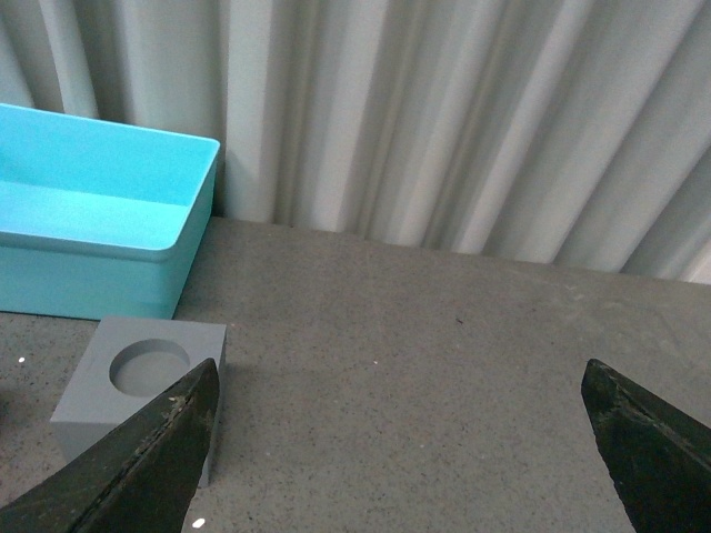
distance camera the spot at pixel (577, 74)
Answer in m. 0.541 m
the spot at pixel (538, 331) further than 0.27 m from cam Yes
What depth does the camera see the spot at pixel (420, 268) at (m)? 0.602 m
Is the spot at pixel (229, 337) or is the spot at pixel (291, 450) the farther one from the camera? The spot at pixel (229, 337)
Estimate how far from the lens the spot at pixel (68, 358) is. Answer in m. 0.378 m
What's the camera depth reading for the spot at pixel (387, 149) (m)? 0.599 m
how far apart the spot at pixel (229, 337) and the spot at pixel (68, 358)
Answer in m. 0.136 m
